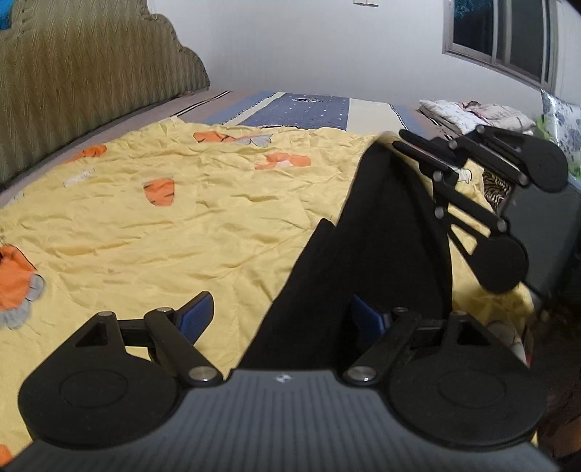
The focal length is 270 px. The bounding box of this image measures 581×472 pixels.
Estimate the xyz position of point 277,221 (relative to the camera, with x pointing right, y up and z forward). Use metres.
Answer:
(-0.007, 0.011, 0.303)

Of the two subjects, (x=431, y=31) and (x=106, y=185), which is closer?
(x=106, y=185)

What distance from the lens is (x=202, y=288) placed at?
226 mm

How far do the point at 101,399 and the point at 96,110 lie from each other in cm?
127.9

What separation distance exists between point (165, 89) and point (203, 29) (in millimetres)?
727

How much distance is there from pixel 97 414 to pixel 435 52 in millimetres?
2142

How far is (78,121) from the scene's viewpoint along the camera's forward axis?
81.2 centimetres

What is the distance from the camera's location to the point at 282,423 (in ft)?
0.151

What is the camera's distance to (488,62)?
126.9 centimetres

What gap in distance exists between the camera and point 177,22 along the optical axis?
1.271 m

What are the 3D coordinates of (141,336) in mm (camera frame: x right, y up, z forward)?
(-52, -39, 85)

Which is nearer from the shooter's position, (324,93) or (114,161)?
(114,161)

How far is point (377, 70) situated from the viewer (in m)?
1.562

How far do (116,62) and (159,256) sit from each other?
1.230m

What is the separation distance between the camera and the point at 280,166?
0.430 metres

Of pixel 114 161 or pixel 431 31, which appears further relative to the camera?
pixel 431 31

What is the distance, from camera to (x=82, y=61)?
0.718 metres

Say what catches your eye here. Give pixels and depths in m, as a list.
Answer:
- green padded headboard (80, 84): 0.756 m
- blue patterned sheet (305, 109): 1.024 m
- yellow bedsheet (163, 225): 0.297 m
